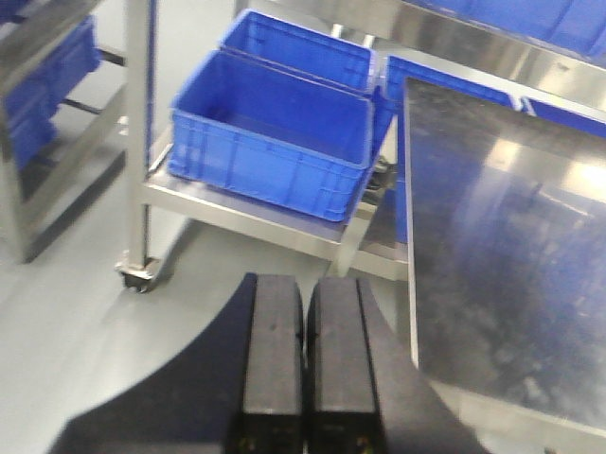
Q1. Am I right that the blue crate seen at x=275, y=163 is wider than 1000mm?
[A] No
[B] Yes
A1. A

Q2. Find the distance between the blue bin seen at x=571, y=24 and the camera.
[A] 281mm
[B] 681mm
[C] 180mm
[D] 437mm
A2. B

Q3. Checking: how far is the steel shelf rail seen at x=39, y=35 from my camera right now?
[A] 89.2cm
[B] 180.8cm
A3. A

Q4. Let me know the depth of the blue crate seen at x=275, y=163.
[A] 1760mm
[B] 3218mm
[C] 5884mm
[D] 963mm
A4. D

